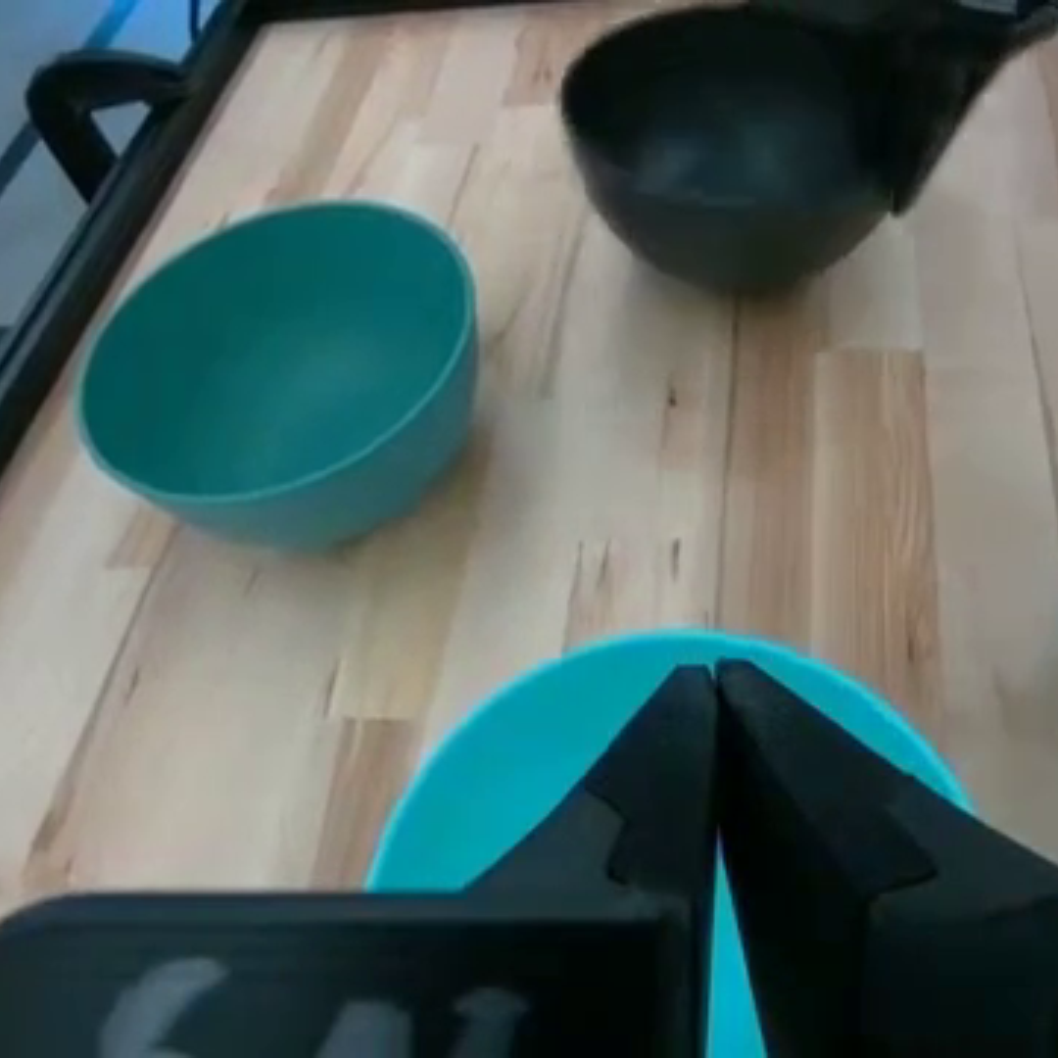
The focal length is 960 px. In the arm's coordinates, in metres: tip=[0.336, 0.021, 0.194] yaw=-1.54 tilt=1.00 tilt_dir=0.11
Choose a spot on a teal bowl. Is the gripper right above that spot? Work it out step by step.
Teal bowl: at (277, 386)
Going straight down, the gripper lands at: (739, 1029)
Offset right in the image ≈ -0.176 m
Offset up in the image ≈ 0.247 m
Image right, in the arm's axes = (cos(yaw), sin(yaw)) = (cos(-1.54), sin(-1.54)) = (0.031, -1.000)
Image up, in the arm's axes = (-sin(yaw), cos(yaw)) = (1.000, 0.031)
Move = offset right · image right + offset up · image up = -0.176 · (0.031, -1.000) + 0.247 · (1.000, 0.031) = (0.242, 0.184) m
Target = tip + move = (0.336, 0.021) + (0.242, 0.184) = (0.578, 0.205) m
Distance to move = √(0.242² + 0.184²) = 0.304 m
Lined up (within 0.02 m)? 0.304 ≥ 0.02, so no
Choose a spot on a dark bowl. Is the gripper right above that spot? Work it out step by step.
Dark bowl: at (715, 121)
Going straight down, the gripper lands at: (739, 1029)
Offset right in the image ≈ 0.019 m, after correcting for the viewing angle (in raw pixels, the point is left of the landing spot)
Offset up in the image ≈ 0.348 m
Image right, in the arm's axes = (cos(yaw), sin(yaw)) = (cos(-1.54), sin(-1.54)) = (0.031, -1.000)
Image up, in the arm's axes = (-sin(yaw), cos(yaw)) = (1.000, 0.031)
Move = offset right · image right + offset up · image up = 0.019 · (0.031, -1.000) + 0.348 · (1.000, 0.031) = (0.349, -0.008) m
Target = tip + move = (0.336, 0.021) + (0.349, -0.008) = (0.685, 0.013) m
Distance to move = √(0.349² + (-0.008)²) = 0.349 m
Lined up (within 0.02 m)? 0.349 ≥ 0.02, so no
